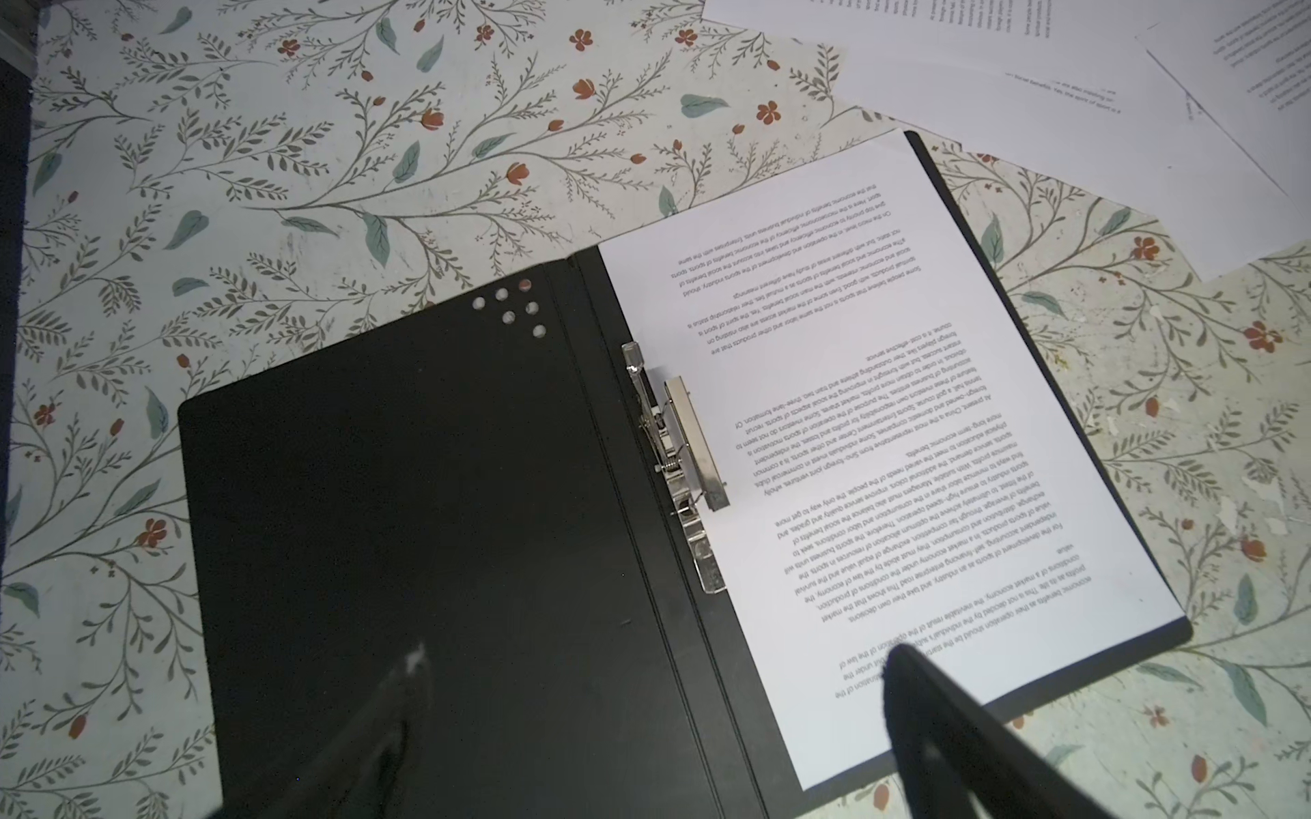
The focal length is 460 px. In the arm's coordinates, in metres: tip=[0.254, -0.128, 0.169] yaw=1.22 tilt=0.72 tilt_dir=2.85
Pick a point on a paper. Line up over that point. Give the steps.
Paper: pixel (922, 519)
Where the gripper would land: (664, 591)
Gap right in the image ≈ 0.139 m
Gap up in the image ≈ 0.035 m
Image right, in the arm's axes = (cos(yaw), sin(yaw)) = (cos(1.22), sin(1.22)) = (0.344, 0.939)
Image up, in the arm's axes = (-sin(yaw), cos(yaw)) = (-0.939, 0.344)
Move = gap right × image right + gap up × image up = 0.139 × (0.344, 0.939) + 0.035 × (-0.939, 0.344) = (0.015, 0.143) m
Goal = tip + move = (0.254, -0.128) + (0.015, 0.143) = (0.269, 0.015) m
Distance to move = √(0.015² + 0.143²) = 0.144 m
Lined up before the move (within 0.02 m)? 0.144 ≥ 0.02, so no
